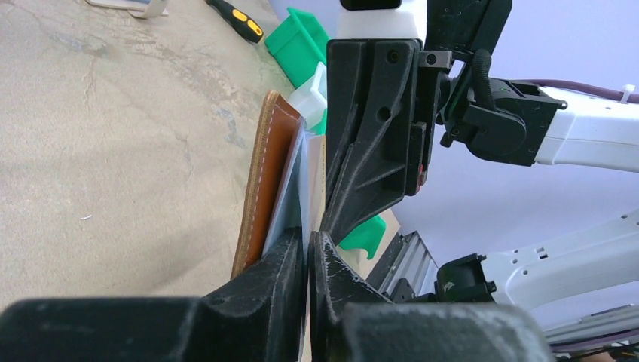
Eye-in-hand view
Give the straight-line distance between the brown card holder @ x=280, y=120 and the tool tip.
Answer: roughly 0.064 m
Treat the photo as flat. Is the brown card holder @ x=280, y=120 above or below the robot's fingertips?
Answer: above
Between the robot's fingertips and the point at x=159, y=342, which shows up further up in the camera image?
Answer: the robot's fingertips
